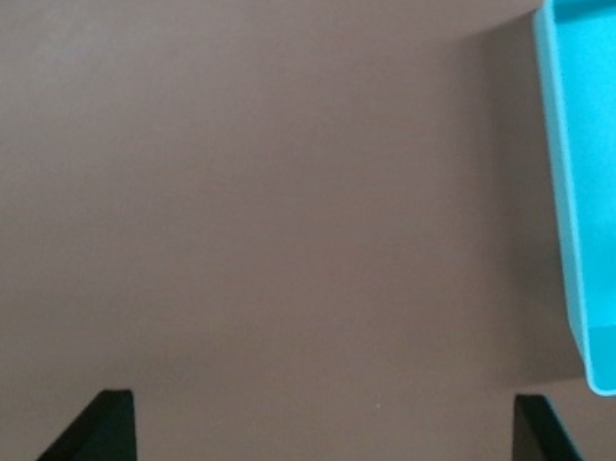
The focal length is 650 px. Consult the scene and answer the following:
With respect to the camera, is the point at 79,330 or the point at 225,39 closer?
the point at 225,39

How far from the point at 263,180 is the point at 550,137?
25.7 centimetres

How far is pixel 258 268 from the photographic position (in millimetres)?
619

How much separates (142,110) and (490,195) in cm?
32.4

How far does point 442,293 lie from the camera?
601 millimetres

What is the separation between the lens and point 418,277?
1.967ft

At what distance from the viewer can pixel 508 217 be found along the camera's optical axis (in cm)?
57.2

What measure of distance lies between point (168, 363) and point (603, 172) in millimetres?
450

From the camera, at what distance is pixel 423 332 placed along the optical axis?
614 millimetres

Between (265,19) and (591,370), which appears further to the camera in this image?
(265,19)

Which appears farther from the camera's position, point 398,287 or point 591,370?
point 398,287

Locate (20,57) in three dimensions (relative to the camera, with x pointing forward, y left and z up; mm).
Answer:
(595, 258, 157)

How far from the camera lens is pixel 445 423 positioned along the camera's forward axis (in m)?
0.637

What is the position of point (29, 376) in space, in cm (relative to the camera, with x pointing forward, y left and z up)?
(68.5, 27.6, -14.4)

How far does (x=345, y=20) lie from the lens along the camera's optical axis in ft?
1.786

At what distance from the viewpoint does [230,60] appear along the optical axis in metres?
0.568

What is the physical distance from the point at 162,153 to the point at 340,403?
0.294 m

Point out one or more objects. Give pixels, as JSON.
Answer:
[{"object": "bin", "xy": [556, 172]}]
